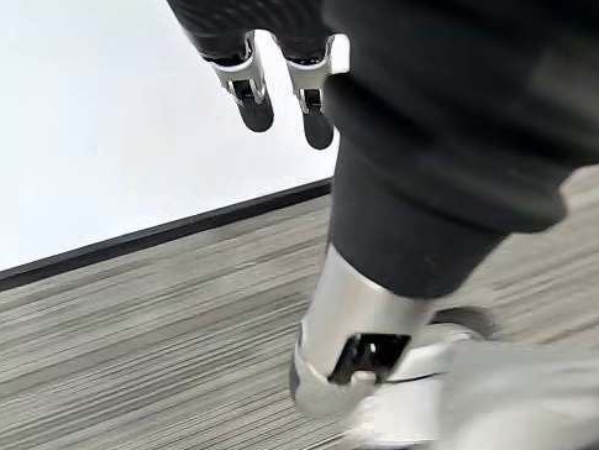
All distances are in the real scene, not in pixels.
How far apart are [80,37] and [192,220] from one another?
27.5 cm

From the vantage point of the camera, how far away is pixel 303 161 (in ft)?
1.901

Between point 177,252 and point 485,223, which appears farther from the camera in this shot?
point 177,252

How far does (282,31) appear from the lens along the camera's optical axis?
102 mm

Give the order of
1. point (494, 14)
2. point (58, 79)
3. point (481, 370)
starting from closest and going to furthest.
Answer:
point (494, 14)
point (481, 370)
point (58, 79)

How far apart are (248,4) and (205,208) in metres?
0.533

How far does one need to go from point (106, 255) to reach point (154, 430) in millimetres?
257

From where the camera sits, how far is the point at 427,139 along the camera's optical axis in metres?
0.054

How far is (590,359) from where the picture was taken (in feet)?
0.387

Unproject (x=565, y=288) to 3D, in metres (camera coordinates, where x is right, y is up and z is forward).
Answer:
(0.423, -0.101, 0.574)

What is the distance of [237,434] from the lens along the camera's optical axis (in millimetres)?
547

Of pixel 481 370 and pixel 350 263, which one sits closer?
pixel 350 263

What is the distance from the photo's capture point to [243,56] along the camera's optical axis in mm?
134

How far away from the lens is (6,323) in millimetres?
593

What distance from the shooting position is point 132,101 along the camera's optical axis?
1.504ft

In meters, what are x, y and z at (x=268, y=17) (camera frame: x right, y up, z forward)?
(-0.007, 0.048, 0.093)

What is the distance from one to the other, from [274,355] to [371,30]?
1.848 feet
